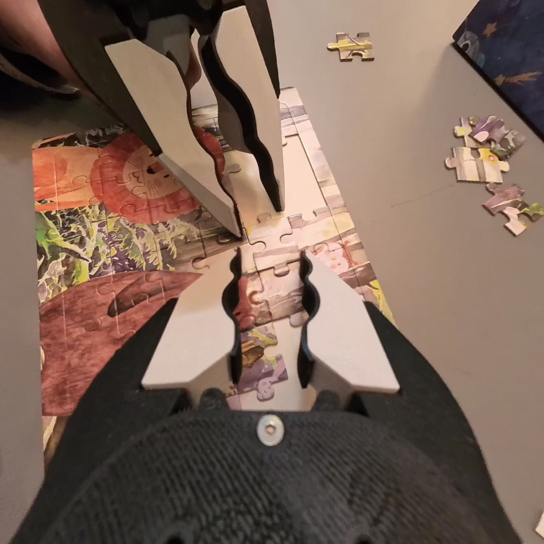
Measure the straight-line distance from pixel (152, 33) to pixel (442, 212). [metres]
Around 0.204 m.

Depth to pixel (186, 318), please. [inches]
Around 3.3 in.

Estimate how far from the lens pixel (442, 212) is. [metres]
Around 0.169 m.

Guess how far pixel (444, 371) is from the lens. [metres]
Around 0.140 m.

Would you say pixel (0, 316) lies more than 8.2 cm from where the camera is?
Yes.

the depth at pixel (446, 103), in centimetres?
Around 19.6 cm.

